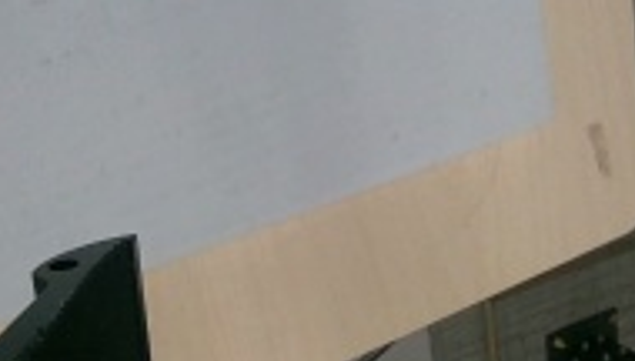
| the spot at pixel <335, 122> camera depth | 41.6 cm |
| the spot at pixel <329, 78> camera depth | 41.0 cm |
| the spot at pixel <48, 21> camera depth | 35.2 cm |
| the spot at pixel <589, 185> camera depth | 52.3 cm |
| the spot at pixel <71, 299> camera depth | 8.2 cm |
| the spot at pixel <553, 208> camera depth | 51.4 cm |
